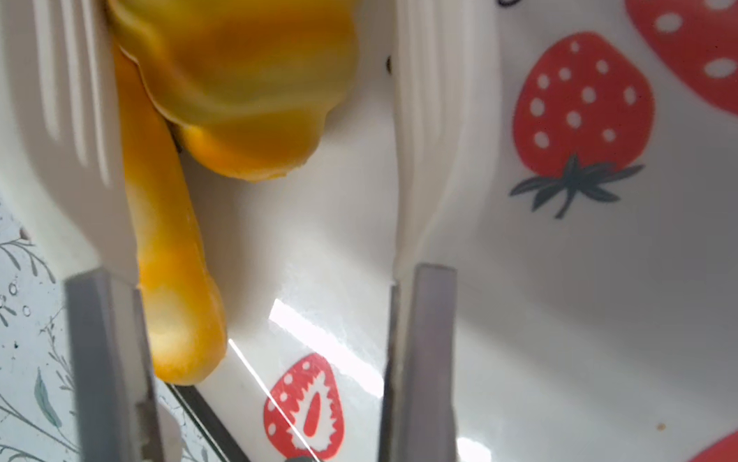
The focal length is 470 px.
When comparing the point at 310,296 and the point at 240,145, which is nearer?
the point at 240,145

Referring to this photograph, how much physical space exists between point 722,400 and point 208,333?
5.49 inches

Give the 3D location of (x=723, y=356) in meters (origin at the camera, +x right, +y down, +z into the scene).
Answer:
(0.089, 0.031, 0.141)

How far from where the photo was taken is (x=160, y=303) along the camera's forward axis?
0.409ft

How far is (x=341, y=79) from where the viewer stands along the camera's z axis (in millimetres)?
121

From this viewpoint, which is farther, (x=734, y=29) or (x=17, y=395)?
(x=17, y=395)

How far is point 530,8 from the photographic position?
13.6cm

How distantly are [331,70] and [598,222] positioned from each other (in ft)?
0.269

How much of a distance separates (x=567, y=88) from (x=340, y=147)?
6.3cm

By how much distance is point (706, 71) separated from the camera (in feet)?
0.434

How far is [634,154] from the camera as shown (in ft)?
0.452

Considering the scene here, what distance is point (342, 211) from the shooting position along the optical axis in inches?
6.04

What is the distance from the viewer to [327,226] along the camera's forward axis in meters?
0.155

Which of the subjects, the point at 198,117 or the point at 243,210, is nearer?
the point at 198,117

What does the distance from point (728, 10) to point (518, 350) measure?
9.3 cm

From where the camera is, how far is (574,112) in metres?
0.138

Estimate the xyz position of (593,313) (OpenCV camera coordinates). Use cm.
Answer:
(6.0, 2.2, 14.5)

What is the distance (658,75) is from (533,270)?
0.054 meters

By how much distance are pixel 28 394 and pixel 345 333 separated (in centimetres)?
16.7

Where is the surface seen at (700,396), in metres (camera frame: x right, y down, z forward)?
(0.085, 0.041, 0.143)

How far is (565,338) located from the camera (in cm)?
14.8

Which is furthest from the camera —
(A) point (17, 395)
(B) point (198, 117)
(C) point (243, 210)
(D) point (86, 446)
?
(A) point (17, 395)

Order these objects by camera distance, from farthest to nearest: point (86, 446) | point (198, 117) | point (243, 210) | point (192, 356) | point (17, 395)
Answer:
point (17, 395)
point (243, 210)
point (192, 356)
point (198, 117)
point (86, 446)
